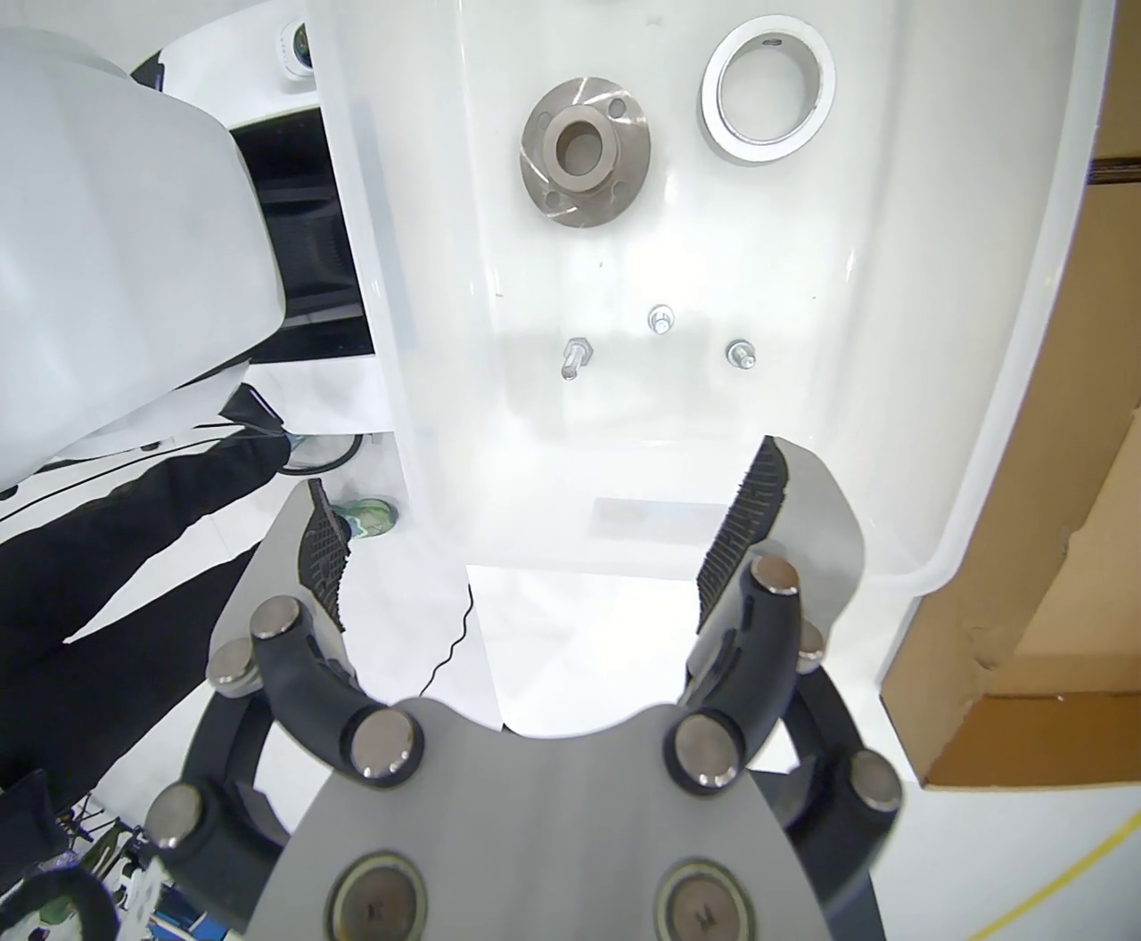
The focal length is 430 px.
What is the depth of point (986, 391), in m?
0.119
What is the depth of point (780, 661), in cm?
6.8
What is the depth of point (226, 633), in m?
0.080
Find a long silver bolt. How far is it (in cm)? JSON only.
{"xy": [576, 354], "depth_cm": 22.5}
